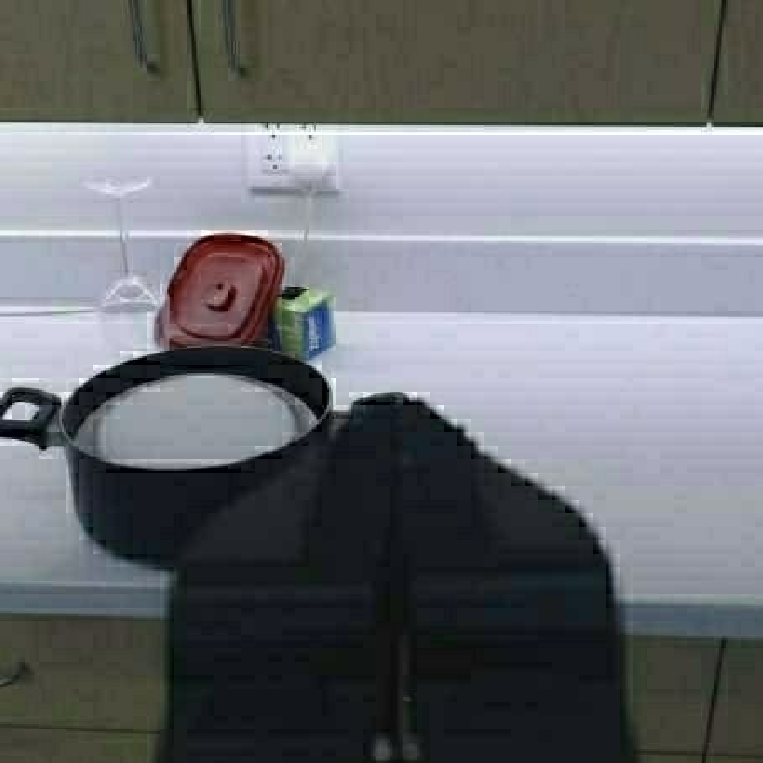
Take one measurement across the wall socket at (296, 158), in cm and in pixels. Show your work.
True size ~ 10.6 cm
Edge pixels: (247, 158), (338, 158)
Apparent size = 338 - 247 = 91 px
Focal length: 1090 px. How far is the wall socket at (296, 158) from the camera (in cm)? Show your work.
Depth = focal length * true size / apparent size = 1090 * 10.6 / 91 = 127.0 cm
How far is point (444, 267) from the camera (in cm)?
129.3
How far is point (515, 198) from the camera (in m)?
1.269
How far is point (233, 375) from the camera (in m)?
0.981
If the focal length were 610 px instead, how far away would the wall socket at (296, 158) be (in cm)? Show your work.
Depth = focal length * true size / apparent size = 610 * 10.6 / 91 = 71.1 cm
